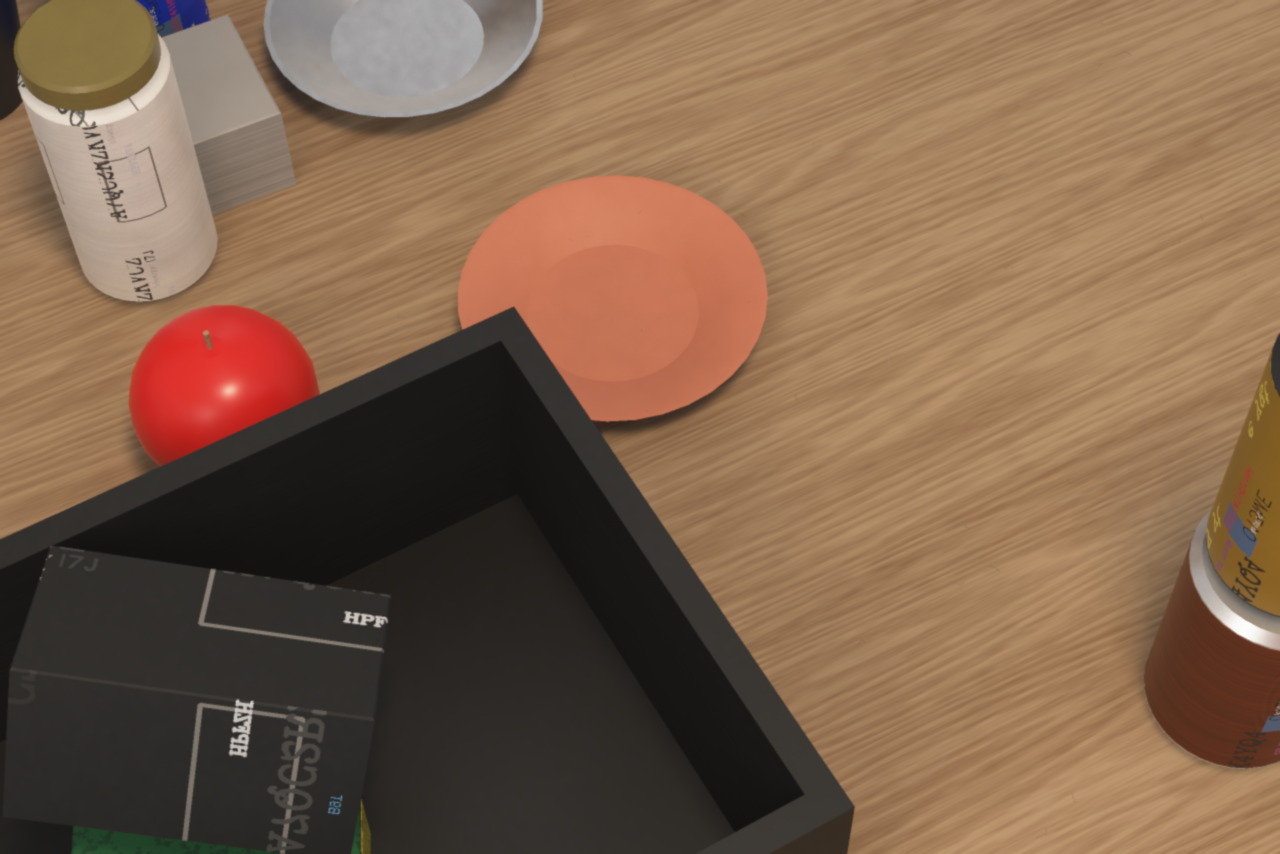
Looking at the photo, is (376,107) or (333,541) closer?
(333,541)

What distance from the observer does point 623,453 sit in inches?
40.31

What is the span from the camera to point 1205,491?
1009mm

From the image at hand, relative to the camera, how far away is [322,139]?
1.14m

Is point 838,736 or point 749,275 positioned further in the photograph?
point 749,275

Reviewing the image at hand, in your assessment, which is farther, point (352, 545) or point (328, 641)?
point (352, 545)

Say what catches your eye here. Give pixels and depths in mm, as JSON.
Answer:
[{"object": "plate", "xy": [623, 290], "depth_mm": 1072}, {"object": "jar", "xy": [116, 145], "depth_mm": 980}]

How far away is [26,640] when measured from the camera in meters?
0.81

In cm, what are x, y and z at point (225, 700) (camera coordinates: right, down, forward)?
(-14.9, 9.9, 80.1)

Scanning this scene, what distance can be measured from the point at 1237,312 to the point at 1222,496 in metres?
0.25

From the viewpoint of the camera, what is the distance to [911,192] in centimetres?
111.0

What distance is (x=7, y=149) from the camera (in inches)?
44.62

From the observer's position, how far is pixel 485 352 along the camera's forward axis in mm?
913

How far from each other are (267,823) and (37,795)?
0.09 meters

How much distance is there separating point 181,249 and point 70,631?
288mm

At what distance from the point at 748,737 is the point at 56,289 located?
17.67 inches

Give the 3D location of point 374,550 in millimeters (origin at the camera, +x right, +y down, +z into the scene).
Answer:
(-117, 55, 982)

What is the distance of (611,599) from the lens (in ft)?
3.06
